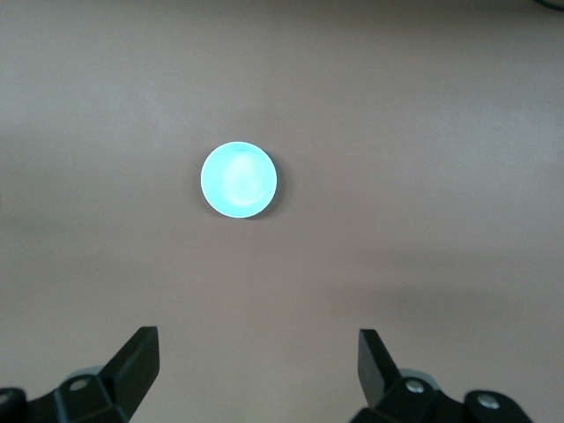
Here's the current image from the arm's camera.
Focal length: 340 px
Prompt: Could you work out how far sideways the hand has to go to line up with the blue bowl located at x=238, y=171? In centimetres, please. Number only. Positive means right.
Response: -6.2

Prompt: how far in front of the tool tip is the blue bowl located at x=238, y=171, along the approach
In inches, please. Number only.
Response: 16.7

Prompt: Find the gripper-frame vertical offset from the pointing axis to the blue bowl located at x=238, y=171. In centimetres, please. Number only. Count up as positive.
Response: 8.1

